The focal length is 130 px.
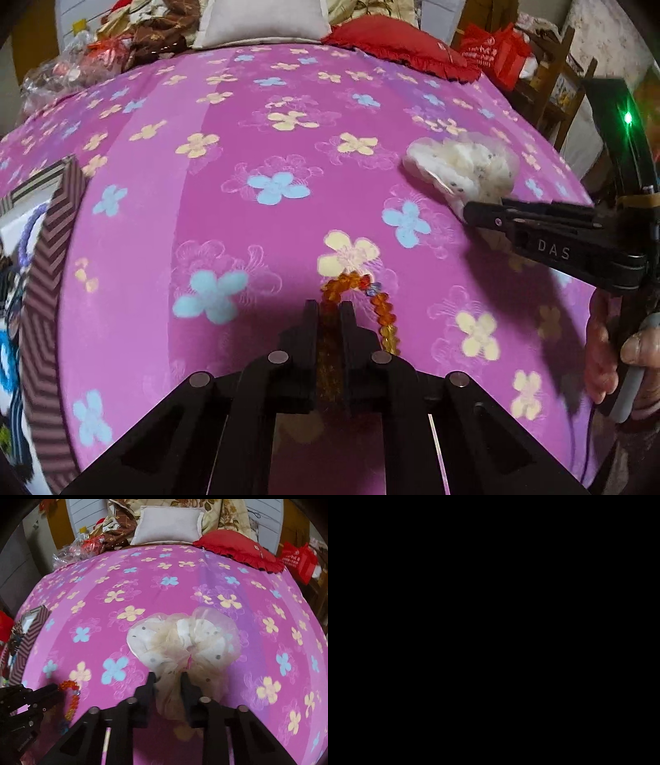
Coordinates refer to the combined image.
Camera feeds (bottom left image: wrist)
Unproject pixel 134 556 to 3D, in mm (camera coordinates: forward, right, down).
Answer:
(355, -108, -307)

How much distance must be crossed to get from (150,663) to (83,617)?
0.586ft

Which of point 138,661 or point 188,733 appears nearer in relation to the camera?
point 188,733

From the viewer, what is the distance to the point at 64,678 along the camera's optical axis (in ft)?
0.461

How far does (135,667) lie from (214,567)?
0.314 metres

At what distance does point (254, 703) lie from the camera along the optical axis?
0.359 feet

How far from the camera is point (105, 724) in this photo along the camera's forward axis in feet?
0.198

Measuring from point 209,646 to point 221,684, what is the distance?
0.161ft

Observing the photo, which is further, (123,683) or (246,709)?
(123,683)

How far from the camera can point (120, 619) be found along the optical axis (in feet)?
0.623

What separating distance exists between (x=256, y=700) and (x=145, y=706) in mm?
130

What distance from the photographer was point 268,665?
0.131m

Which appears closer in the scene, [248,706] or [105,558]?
[248,706]

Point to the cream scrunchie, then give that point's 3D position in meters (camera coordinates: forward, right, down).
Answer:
[184, 638], at (0.122, 0.019, -0.006)

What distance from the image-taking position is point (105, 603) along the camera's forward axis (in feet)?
0.713

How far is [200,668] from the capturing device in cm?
11.5

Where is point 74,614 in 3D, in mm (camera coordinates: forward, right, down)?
(213, -193, -63)

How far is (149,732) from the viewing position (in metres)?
0.107
